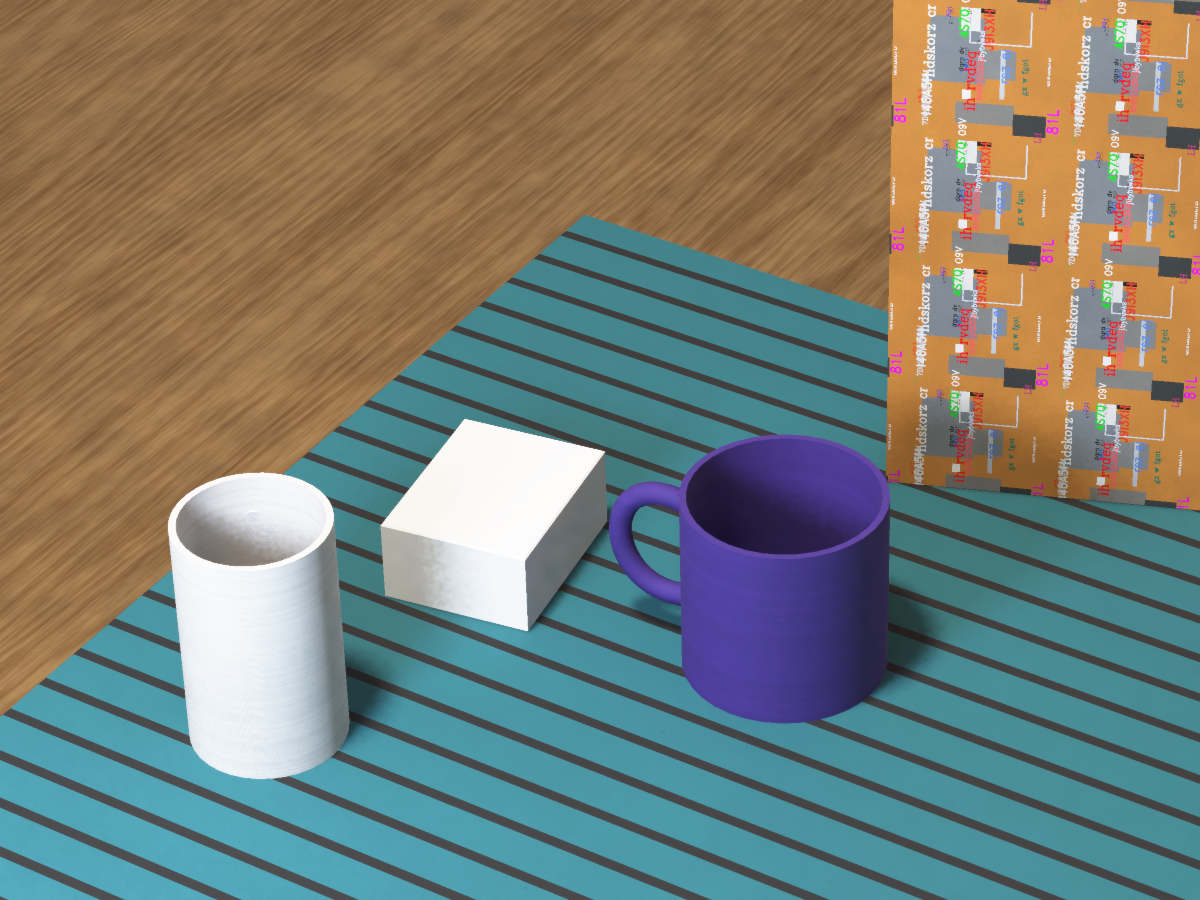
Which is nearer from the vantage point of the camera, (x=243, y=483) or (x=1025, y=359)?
(x=243, y=483)

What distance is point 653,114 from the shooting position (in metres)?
3.94

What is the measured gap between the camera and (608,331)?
6.781ft

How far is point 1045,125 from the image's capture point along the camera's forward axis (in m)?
1.84

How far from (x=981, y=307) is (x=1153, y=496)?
122mm

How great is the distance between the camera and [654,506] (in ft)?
6.40

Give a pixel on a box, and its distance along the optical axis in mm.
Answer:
(494, 524), 1876 mm

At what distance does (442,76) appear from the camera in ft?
13.15

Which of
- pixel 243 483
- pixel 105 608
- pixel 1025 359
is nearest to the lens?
pixel 243 483

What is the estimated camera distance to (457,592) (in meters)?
1.88

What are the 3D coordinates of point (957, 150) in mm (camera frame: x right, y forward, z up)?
(153, 1853, 128)

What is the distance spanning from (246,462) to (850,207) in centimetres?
62.4

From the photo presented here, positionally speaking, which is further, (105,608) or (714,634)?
(105,608)

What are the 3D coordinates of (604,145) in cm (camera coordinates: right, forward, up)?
(0.4, 390.3, 27.4)

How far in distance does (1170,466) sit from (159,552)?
161.2cm

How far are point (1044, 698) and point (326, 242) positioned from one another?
201.7 cm

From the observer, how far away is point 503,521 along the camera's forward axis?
1.88 m

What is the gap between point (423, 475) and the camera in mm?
1907
